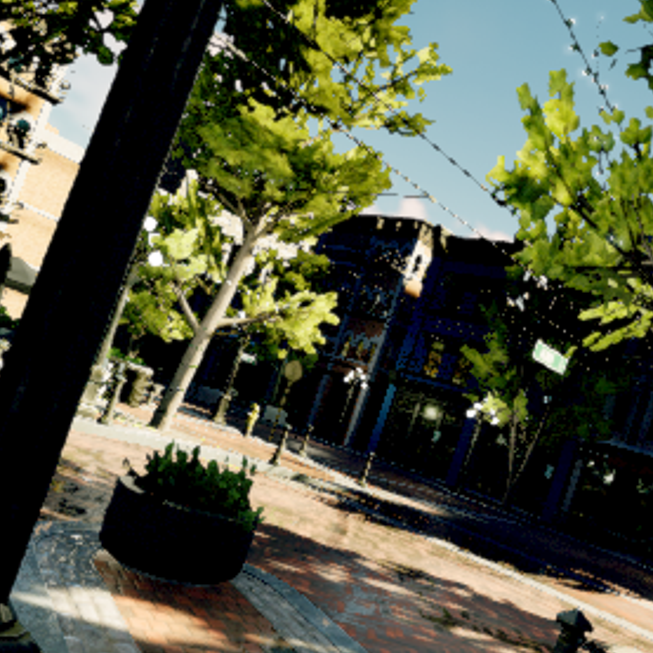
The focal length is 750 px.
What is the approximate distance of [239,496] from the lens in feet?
17.5

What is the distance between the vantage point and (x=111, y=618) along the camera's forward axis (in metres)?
4.26

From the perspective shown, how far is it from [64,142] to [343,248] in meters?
14.1

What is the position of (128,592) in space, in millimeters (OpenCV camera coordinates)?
(-1203, 1691, 4855)

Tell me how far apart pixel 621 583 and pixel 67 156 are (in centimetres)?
3028

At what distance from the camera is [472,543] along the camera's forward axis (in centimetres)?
1416

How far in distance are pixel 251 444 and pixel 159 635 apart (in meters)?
15.3

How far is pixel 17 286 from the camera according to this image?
19.1m

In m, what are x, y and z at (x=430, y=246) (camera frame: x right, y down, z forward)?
(5.55, -3.97, 38.85)

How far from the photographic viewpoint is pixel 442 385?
111 feet

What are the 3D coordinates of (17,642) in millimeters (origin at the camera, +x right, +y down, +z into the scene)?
(-571, 606, 1493)

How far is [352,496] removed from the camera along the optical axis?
15.9m

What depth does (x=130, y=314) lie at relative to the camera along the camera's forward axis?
31.0 meters

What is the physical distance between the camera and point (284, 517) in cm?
1042

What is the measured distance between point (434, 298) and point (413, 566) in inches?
1042

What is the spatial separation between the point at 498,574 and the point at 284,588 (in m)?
6.36

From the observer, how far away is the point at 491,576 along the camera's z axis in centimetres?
1080

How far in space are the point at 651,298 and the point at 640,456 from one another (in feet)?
75.7
